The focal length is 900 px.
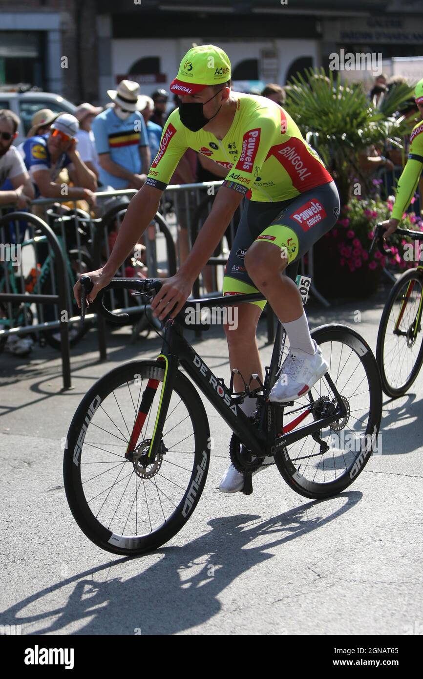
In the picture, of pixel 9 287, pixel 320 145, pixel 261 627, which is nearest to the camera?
pixel 261 627

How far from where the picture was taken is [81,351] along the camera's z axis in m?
7.80

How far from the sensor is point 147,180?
3910mm

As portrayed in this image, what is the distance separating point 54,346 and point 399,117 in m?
5.23

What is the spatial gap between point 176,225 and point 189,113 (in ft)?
15.3

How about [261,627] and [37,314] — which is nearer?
[261,627]

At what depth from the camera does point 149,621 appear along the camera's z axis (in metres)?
3.19

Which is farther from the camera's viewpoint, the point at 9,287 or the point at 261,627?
the point at 9,287

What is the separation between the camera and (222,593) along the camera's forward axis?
11.1ft

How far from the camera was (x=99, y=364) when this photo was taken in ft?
23.8

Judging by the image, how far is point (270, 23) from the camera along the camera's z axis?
92.4 ft

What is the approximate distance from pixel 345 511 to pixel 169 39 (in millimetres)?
24096

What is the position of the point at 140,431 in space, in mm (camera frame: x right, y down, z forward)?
(-285, 371, 3615)

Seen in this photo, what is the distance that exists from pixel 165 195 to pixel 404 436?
156 inches

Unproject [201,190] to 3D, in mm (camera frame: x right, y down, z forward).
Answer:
(-92, -1434, 8609)

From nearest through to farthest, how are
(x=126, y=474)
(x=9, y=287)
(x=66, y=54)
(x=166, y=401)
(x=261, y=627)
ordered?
(x=261, y=627), (x=166, y=401), (x=126, y=474), (x=9, y=287), (x=66, y=54)

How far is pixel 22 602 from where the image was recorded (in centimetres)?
339

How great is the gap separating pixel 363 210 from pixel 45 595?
6545mm

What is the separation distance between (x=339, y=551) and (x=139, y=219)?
1.63m

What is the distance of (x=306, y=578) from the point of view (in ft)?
11.4

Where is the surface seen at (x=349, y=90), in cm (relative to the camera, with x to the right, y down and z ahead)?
(141, -253, 912)

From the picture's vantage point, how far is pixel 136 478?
388 centimetres

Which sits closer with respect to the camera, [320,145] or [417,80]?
[320,145]
